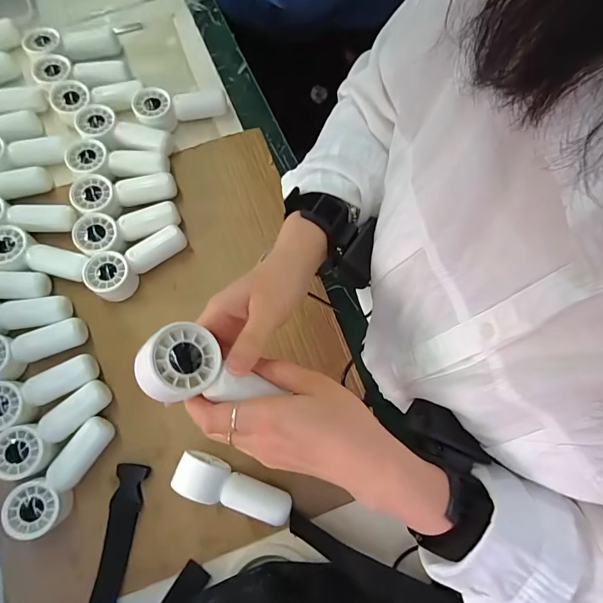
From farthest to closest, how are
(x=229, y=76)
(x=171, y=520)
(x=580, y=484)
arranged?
(x=229, y=76)
(x=171, y=520)
(x=580, y=484)

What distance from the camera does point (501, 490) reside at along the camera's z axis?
0.254m

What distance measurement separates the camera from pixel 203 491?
0.339 metres

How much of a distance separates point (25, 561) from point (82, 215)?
0.345m

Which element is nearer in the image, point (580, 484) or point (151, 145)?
point (580, 484)

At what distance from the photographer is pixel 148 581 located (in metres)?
0.352

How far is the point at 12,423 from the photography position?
1.182ft

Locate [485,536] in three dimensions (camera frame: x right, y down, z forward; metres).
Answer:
(0.111, 0.142, 0.230)

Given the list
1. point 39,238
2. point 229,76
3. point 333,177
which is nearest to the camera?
point 333,177

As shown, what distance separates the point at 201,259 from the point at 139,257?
2.57 inches

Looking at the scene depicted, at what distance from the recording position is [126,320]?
410 mm

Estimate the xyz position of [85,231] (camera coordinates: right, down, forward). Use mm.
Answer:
(-234, -76, 413)

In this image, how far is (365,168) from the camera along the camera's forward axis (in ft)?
1.107

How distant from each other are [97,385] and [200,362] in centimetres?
20.2

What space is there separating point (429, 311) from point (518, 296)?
0.063 metres

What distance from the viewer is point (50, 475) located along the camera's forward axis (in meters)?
0.352

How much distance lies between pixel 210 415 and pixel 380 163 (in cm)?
26.0

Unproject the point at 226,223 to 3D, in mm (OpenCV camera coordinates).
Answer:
(-88, -92, 446)

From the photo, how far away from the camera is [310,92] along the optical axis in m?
0.675

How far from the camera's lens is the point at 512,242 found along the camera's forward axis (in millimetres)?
218

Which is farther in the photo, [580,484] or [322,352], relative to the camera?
[322,352]

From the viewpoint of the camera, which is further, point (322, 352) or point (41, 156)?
point (41, 156)

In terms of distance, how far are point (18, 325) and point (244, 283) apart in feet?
0.920
